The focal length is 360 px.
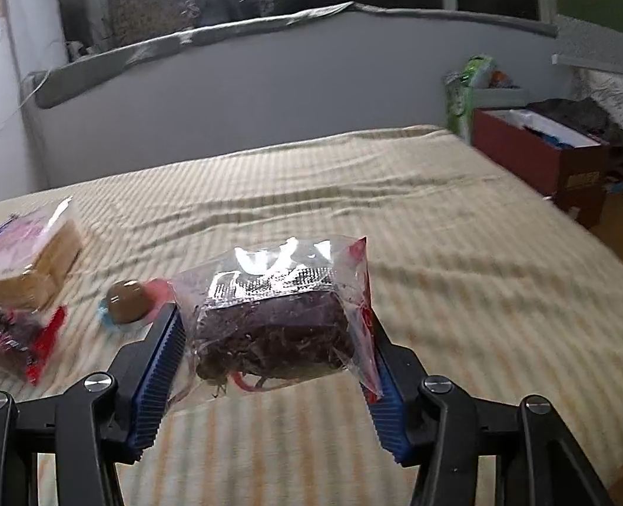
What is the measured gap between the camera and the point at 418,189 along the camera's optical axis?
0.288 meters

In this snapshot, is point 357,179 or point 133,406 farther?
point 357,179

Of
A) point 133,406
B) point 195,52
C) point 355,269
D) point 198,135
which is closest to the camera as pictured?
point 133,406

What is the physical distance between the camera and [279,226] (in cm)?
26.3

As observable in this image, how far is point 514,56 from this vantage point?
778 mm

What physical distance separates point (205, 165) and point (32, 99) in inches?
26.76

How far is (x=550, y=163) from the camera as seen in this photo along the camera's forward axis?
539mm

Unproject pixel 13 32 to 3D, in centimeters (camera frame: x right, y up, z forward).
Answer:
(-73.3, 54.6, 54.5)

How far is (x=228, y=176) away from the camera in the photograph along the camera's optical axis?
355 millimetres

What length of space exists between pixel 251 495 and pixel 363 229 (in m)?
0.181

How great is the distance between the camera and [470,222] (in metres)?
0.233

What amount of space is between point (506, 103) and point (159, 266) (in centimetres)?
87.6

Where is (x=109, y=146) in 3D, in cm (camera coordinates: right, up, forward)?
(-48.8, 25.6, 75.6)

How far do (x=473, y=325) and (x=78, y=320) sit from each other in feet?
0.715

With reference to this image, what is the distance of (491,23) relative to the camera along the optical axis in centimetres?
73.2

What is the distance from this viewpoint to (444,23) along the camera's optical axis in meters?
0.724

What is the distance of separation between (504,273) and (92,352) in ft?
0.744

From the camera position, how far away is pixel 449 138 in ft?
1.252

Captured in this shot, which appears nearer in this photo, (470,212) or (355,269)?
(355,269)

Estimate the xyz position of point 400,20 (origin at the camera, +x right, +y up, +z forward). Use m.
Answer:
(0.230, 0.537, 0.711)

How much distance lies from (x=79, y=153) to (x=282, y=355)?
0.905 meters

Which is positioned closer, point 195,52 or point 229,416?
point 229,416

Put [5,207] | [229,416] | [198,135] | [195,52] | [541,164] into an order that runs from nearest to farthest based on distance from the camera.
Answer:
[229,416] → [5,207] → [541,164] → [195,52] → [198,135]
